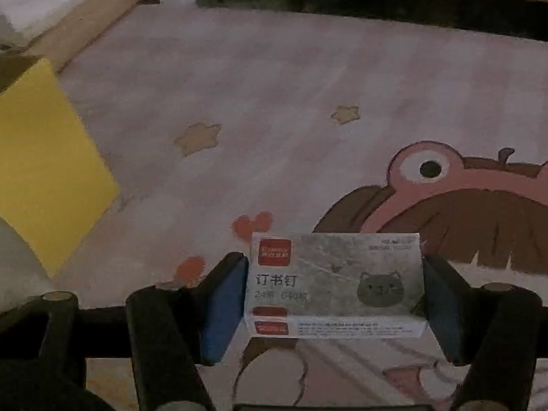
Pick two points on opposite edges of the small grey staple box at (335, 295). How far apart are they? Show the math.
True span ≈ 3.1 cm
Endpoints: (335, 233), (335, 339)
Apparent span = 339 - 233 = 106 px
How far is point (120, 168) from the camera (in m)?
0.367
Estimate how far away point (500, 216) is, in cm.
28.3
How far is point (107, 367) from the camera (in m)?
0.246
